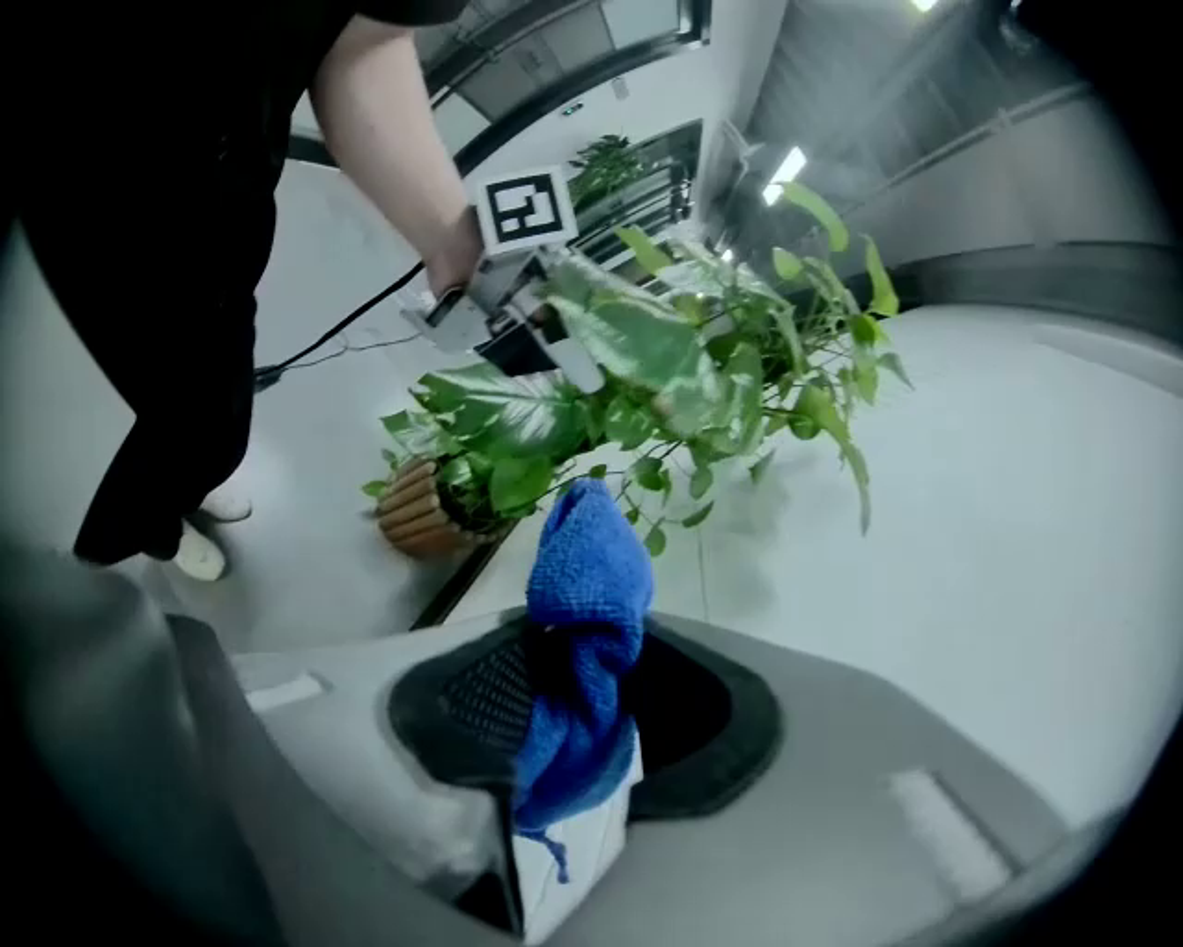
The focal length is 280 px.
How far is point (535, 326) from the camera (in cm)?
21.7
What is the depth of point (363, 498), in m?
0.924
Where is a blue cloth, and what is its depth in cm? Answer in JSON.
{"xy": [588, 590], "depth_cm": 7.6}
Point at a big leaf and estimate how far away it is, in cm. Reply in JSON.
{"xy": [500, 415], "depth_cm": 40.8}
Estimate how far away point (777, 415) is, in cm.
42.3
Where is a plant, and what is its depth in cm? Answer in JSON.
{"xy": [745, 354], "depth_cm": 28.8}
